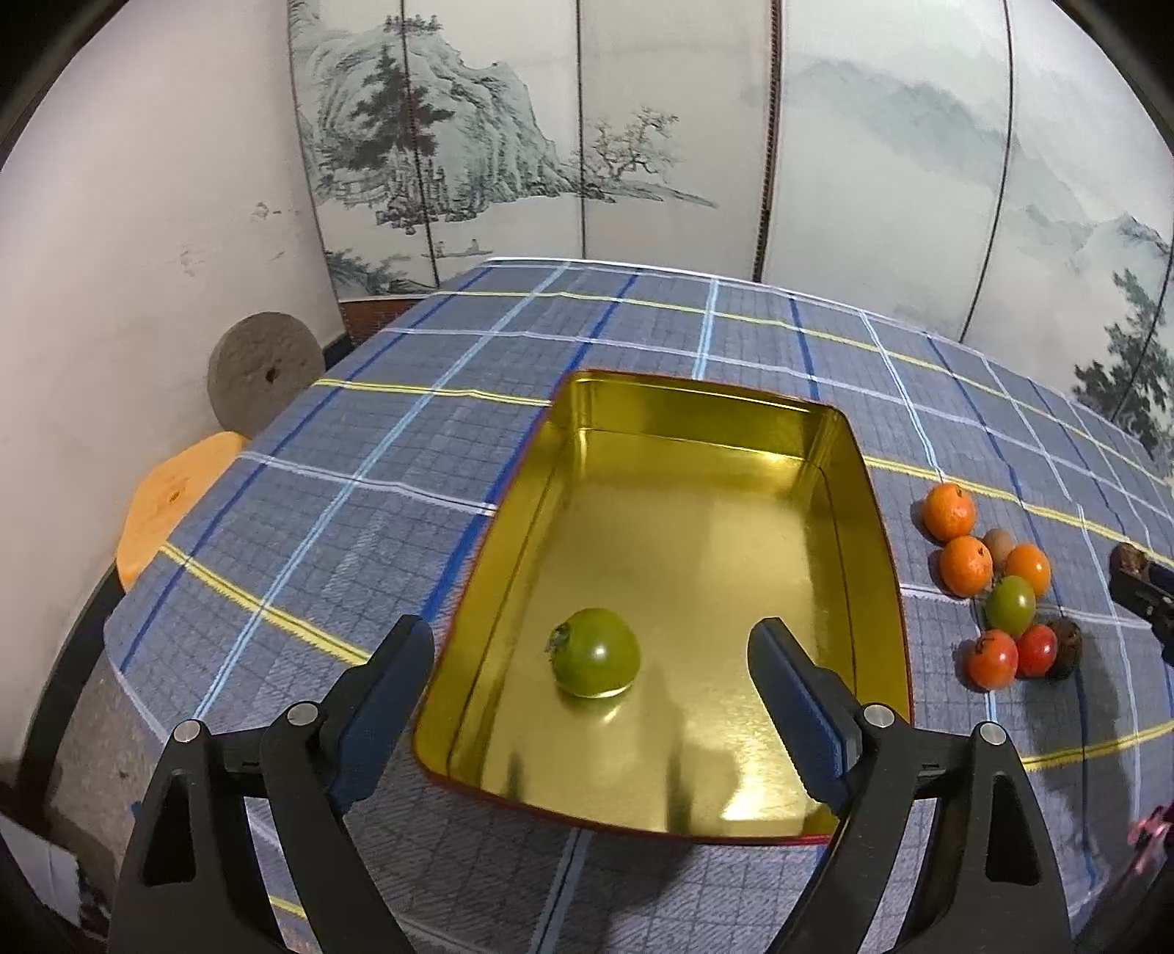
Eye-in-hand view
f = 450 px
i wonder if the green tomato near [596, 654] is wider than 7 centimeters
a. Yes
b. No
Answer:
b
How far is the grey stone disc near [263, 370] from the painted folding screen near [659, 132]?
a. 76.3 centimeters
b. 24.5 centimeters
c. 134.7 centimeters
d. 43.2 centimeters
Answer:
c
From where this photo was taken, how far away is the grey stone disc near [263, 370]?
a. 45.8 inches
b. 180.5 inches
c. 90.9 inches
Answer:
a
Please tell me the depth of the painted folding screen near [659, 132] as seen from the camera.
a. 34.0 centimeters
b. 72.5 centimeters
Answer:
b
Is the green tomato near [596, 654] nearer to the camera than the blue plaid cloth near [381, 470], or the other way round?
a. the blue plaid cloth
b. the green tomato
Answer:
b
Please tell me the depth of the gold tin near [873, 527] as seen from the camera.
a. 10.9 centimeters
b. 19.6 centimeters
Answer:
b
